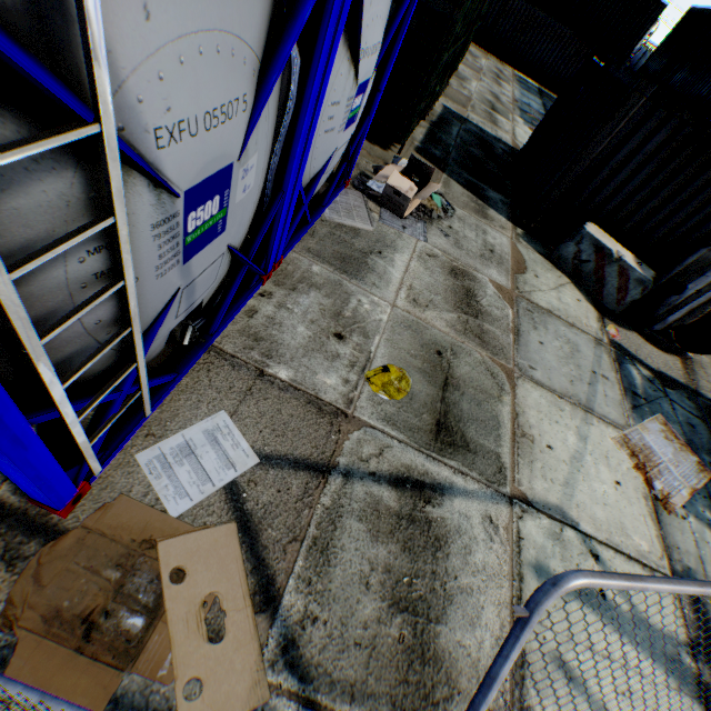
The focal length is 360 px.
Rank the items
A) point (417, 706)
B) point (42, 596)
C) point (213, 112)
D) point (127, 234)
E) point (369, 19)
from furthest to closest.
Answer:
point (369, 19), point (417, 706), point (42, 596), point (213, 112), point (127, 234)

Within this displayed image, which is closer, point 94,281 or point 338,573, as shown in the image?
point 94,281

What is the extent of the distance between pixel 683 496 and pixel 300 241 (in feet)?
20.6

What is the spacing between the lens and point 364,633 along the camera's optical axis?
2.57 metres

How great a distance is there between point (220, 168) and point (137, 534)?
7.93 feet

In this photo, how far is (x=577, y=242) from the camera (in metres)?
7.34

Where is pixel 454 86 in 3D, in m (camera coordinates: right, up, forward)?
(4.04, 10.93, 14.43)

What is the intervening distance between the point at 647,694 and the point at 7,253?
532 cm

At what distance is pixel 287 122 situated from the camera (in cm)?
289

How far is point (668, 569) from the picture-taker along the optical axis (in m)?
3.98

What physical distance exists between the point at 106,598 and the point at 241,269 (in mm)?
2634

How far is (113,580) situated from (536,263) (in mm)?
8087

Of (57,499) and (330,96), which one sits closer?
(57,499)

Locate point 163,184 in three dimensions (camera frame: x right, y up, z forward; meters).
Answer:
(-0.87, 0.77, 1.61)

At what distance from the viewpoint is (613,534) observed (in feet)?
13.0

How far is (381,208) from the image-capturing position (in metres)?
6.29

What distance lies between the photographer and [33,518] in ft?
7.43

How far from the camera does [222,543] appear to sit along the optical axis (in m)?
2.56

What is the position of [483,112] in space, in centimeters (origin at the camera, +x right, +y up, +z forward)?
(491, 929, 1361)

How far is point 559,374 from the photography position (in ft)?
17.6

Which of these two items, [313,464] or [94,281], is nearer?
[94,281]

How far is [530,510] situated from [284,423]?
8.94 ft

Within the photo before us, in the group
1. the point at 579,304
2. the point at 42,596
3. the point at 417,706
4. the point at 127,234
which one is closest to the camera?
the point at 127,234
